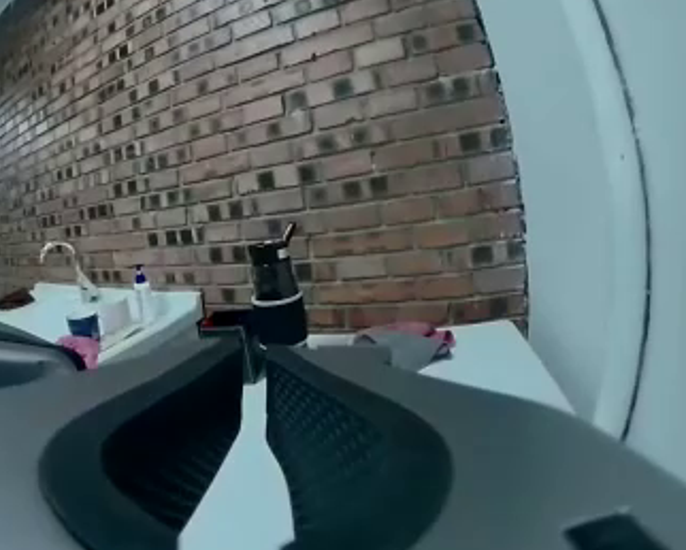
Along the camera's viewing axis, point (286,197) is 770 millimeters out.
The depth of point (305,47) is 645 millimeters.
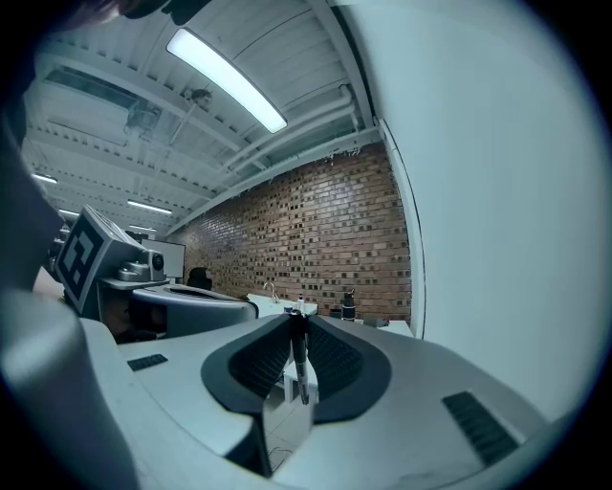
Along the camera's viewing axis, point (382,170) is 1235 millimeters out.
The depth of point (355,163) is 1379 millimeters.
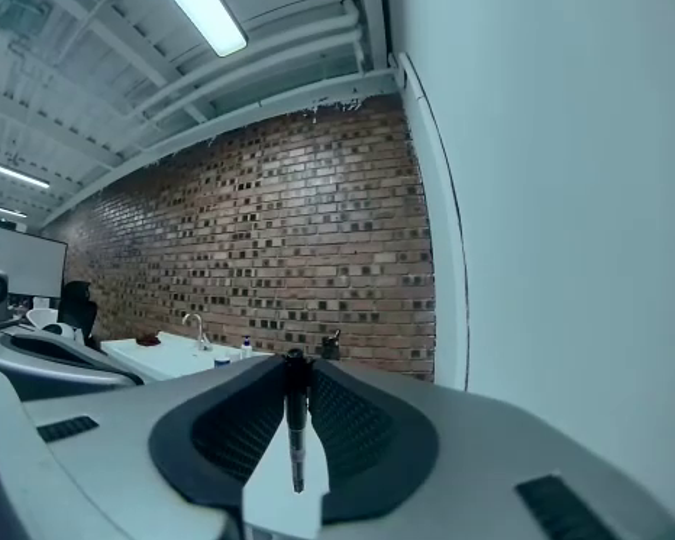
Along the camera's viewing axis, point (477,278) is 608 millimeters out.
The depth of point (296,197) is 1264 millimeters.
